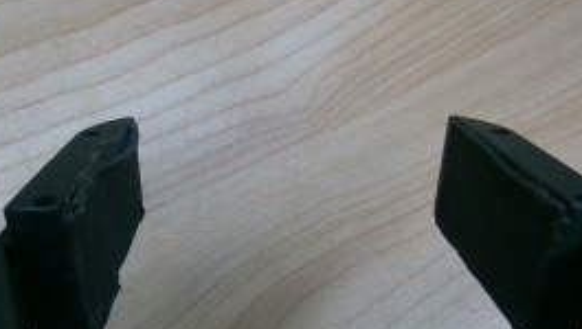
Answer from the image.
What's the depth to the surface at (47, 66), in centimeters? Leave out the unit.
13.8
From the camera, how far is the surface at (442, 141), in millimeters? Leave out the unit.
159
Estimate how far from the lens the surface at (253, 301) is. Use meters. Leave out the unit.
0.124
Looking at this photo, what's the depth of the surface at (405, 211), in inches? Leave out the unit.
5.7
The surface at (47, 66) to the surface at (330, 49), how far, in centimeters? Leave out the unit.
9.1
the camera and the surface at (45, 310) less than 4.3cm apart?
nope
